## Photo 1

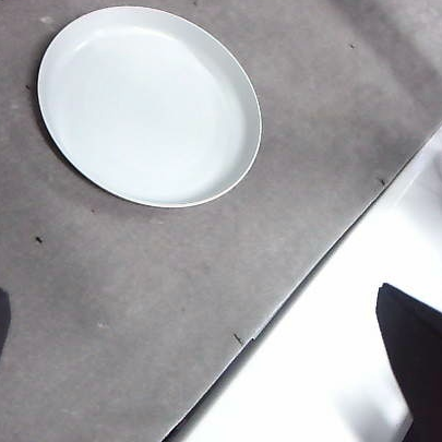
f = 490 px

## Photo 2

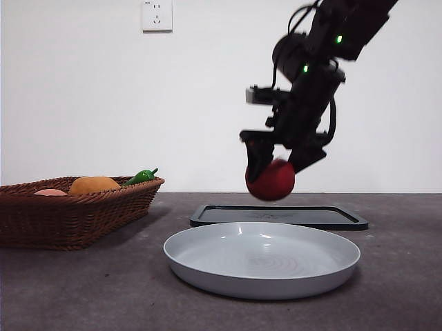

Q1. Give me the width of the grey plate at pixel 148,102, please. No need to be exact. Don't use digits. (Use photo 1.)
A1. nineteen centimetres

